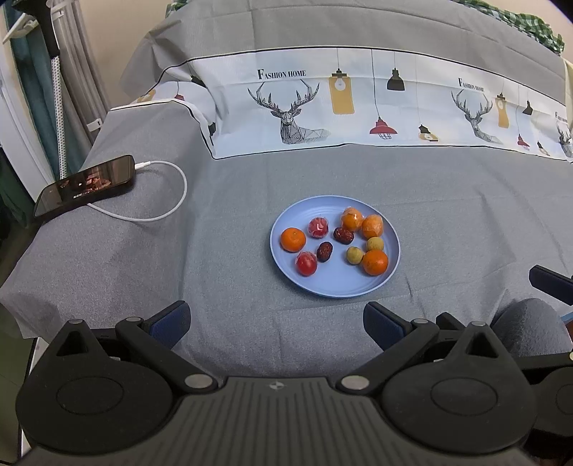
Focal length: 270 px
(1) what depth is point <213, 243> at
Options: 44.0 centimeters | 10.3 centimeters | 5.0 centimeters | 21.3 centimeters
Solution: 44.0 centimeters
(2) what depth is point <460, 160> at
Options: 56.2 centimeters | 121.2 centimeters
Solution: 56.2 centimeters
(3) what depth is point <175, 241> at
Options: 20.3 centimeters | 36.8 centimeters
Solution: 36.8 centimeters
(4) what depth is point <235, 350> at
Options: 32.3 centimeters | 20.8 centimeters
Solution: 32.3 centimeters
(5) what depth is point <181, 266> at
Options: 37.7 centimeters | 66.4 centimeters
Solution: 37.7 centimeters
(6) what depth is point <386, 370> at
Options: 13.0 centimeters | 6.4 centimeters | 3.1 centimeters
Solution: 6.4 centimeters
